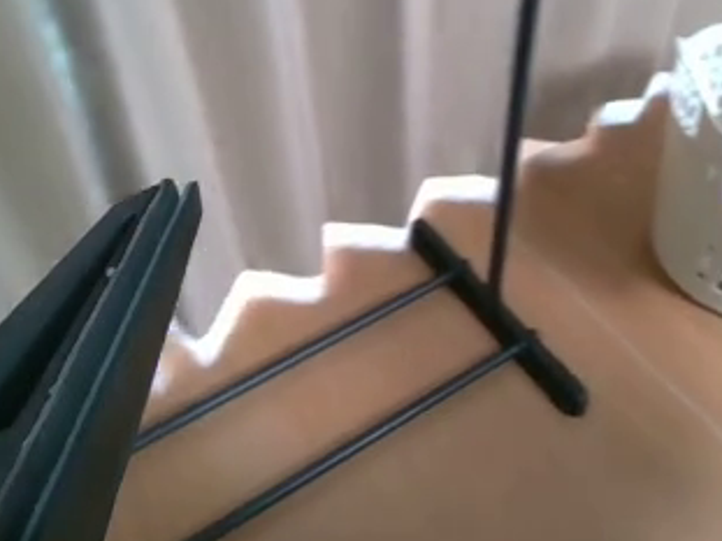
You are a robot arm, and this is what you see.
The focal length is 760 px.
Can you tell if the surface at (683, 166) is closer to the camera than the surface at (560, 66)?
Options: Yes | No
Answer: Yes
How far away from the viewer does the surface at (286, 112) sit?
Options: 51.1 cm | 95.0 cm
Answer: 95.0 cm
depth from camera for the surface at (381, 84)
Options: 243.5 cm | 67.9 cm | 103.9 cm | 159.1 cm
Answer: 103.9 cm
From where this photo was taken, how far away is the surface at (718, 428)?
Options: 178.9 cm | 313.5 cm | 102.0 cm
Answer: 102.0 cm
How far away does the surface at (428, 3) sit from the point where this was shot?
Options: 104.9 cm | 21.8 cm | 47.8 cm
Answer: 104.9 cm
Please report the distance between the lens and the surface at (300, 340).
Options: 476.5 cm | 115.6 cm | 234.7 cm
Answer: 115.6 cm
